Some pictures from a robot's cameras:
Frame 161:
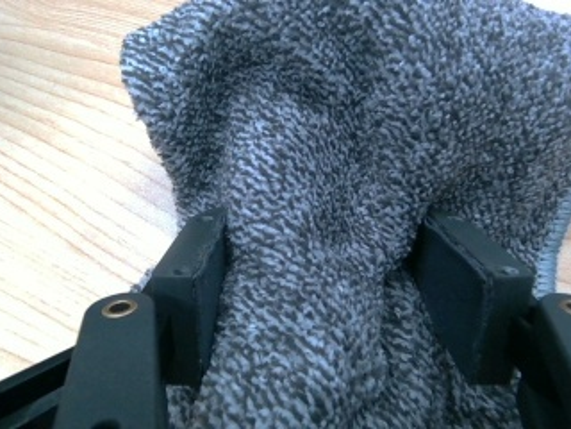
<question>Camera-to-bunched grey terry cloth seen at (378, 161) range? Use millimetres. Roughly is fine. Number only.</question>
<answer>83</answer>
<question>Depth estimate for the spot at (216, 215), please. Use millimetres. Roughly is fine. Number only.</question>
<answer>83</answer>
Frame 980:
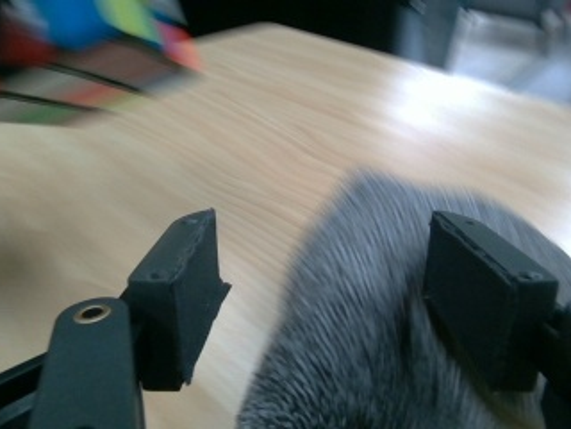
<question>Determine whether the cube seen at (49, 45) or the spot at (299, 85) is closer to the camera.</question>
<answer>cube seen at (49, 45)</answer>
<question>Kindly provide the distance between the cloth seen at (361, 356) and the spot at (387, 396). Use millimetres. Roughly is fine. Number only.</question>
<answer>11</answer>
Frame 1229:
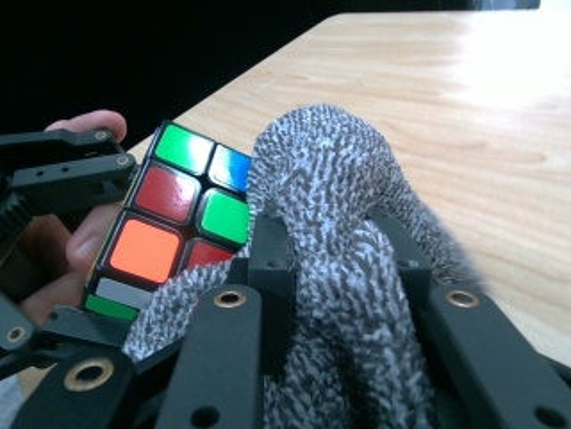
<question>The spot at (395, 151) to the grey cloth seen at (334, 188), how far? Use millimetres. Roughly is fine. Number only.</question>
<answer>257</answer>
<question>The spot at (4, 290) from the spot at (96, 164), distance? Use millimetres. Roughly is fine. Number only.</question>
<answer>69</answer>
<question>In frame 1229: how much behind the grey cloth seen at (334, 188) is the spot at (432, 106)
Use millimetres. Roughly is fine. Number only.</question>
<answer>268</answer>
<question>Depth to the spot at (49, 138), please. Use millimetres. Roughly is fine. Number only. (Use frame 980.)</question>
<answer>344</answer>
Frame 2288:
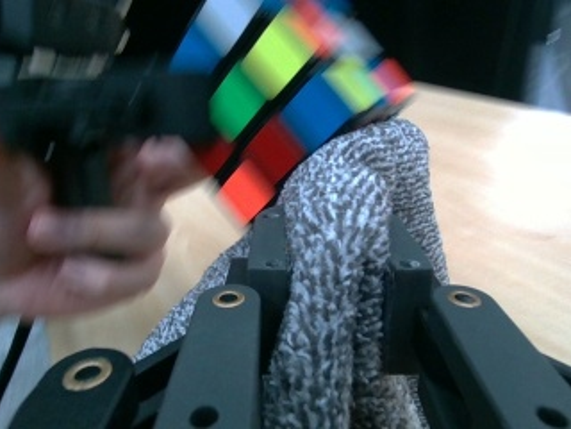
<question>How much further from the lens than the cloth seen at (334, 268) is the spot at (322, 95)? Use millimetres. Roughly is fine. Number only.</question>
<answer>33</answer>
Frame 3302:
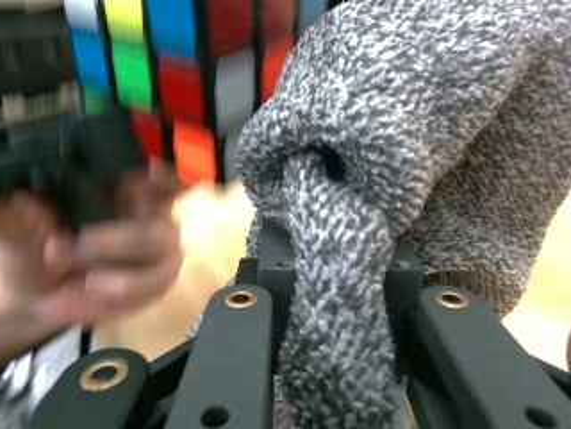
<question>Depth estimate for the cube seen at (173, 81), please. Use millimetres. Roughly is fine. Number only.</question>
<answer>99</answer>
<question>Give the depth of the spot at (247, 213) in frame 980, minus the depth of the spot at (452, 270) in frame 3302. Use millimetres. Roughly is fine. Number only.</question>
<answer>155</answer>
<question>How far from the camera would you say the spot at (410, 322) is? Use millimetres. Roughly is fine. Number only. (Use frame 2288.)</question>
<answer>75</answer>
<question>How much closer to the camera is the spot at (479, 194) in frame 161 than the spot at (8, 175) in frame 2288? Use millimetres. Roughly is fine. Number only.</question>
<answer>70</answer>
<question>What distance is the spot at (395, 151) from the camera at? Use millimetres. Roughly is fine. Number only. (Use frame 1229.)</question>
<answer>324</answer>
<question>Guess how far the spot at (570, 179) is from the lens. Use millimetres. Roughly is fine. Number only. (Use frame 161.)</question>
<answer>90</answer>
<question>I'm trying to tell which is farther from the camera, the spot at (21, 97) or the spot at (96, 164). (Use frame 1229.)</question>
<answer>spot at (21, 97)</answer>
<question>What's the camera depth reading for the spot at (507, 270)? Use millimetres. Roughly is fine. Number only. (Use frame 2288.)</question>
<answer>275</answer>
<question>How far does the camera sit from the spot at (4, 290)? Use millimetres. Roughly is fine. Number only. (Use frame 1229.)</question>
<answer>170</answer>
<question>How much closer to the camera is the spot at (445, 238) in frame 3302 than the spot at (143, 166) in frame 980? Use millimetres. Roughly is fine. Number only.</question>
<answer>197</answer>
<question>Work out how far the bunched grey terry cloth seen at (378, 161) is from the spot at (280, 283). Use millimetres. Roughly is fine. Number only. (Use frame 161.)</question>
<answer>34</answer>
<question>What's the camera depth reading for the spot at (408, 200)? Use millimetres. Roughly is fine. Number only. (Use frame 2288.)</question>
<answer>108</answer>
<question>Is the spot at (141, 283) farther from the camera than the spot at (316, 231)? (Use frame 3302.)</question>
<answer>yes</answer>
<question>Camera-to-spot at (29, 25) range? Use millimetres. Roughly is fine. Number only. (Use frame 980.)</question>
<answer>94</answer>
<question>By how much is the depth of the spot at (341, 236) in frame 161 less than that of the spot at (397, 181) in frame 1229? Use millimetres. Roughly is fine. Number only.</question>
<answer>24</answer>
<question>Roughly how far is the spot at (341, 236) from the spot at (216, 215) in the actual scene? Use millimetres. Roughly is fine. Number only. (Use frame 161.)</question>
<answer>27</answer>
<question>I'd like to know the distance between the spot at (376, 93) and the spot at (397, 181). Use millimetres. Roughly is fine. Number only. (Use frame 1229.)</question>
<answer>326</answer>
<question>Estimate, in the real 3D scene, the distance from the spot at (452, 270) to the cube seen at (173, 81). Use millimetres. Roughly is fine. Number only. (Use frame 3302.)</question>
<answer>91</answer>
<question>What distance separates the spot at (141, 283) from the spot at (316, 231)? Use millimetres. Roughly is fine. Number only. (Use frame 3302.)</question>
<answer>163</answer>
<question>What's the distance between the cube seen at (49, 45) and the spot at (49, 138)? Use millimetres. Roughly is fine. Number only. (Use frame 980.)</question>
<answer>291</answer>
